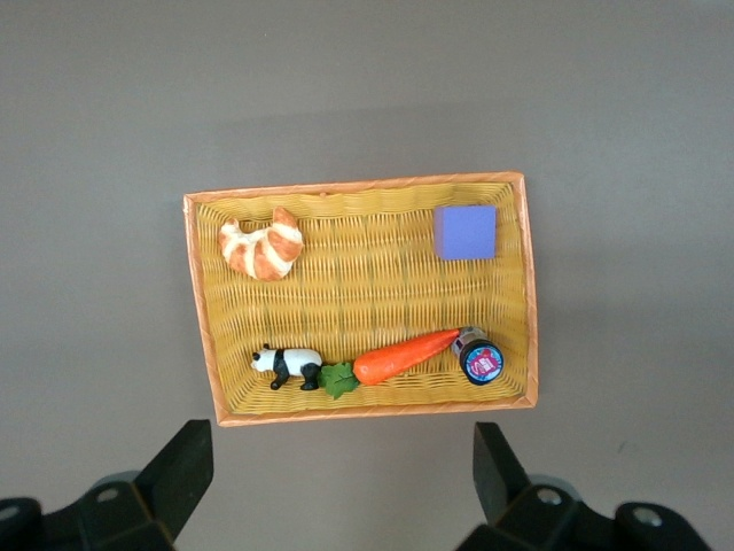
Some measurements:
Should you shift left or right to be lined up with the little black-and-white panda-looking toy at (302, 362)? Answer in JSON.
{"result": "left"}
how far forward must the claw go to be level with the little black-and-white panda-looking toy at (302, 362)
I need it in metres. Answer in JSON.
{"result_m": 0.393}
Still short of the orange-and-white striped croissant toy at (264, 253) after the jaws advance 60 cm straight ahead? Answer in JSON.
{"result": false}
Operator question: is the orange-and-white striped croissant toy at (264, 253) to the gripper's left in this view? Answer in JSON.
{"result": true}
